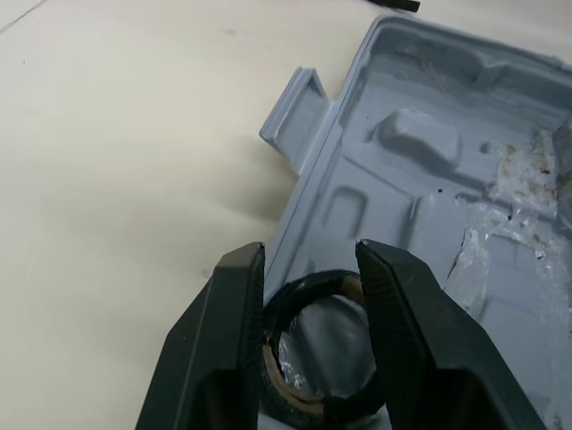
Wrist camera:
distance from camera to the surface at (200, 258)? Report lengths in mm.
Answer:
The surface at (200, 258) sits about 142 mm away.
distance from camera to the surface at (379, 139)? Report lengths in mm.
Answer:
The surface at (379, 139) sits about 163 mm away.
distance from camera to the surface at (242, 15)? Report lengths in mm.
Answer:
The surface at (242, 15) sits about 232 mm away.
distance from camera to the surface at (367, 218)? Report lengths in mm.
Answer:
The surface at (367, 218) sits about 143 mm away.
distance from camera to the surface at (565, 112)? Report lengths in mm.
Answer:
The surface at (565, 112) sits about 185 mm away.
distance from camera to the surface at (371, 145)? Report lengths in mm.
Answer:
The surface at (371, 145) sits about 162 mm away.
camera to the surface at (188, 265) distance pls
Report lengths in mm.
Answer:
About 140 mm from the camera.
